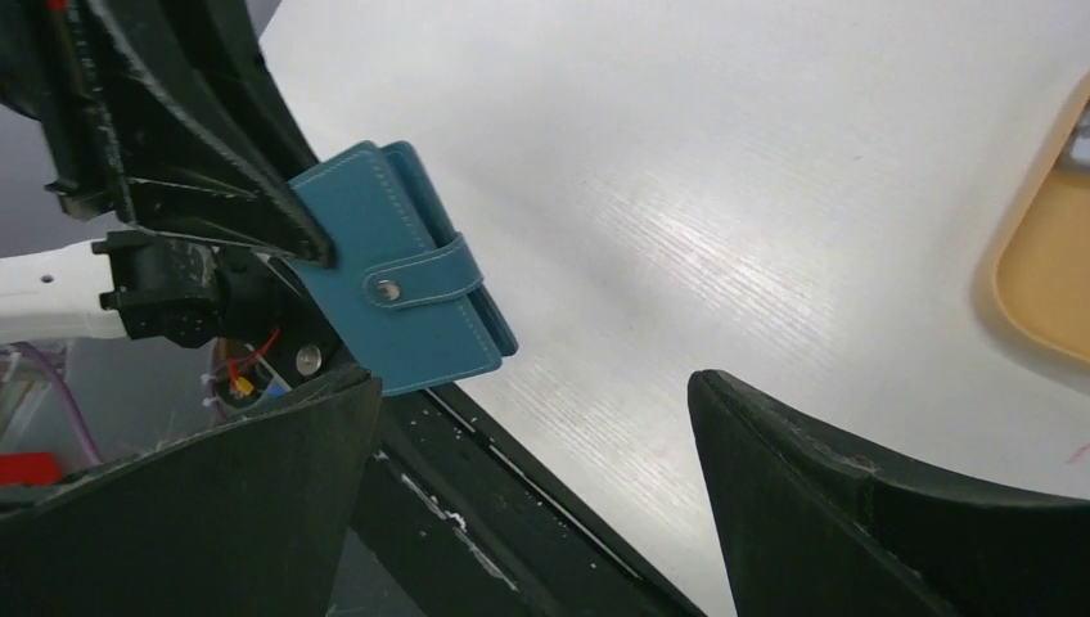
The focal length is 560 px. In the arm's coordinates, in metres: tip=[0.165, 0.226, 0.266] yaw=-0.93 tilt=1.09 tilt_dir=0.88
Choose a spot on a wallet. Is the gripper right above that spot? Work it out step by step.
Wallet: at (402, 298)
Where the gripper would land: (692, 391)
Error right in the picture ≈ -0.078 m
Error up in the picture ≈ 0.034 m
Picture right, in the arm's axes = (cos(yaw), sin(yaw)) = (cos(-0.93), sin(-0.93)) = (0.598, -0.802)
Picture up, in the arm's axes = (-sin(yaw), cos(yaw)) = (0.802, 0.598)
Move = error right · picture right + error up · picture up = -0.078 · (0.598, -0.802) + 0.034 · (0.802, 0.598) = (-0.019, 0.083) m
New position = tip + move = (0.165, 0.226) + (-0.019, 0.083) = (0.146, 0.309) m
Distance to move = √((-0.019)² + 0.083²) = 0.085 m
Lined up (within 0.02 m)? 0.085 ≥ 0.02, so no
